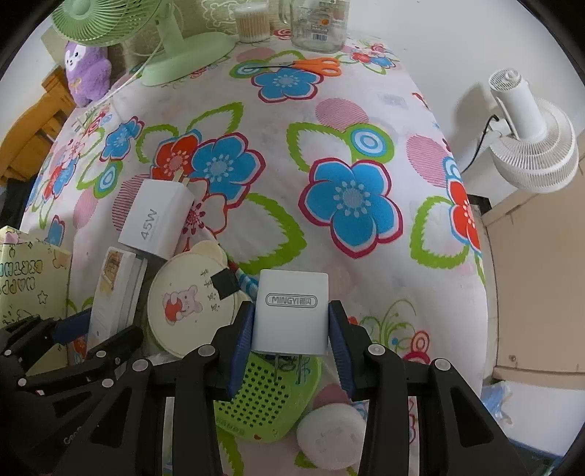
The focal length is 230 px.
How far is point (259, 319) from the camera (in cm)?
10.9
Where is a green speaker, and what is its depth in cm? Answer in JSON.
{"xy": [259, 399], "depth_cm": 12.3}
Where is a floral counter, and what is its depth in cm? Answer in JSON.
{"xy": [350, 146], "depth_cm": 17.9}
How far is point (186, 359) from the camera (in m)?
0.07
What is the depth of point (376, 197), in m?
0.16
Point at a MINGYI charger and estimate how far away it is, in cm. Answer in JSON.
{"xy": [290, 312], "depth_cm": 11.1}
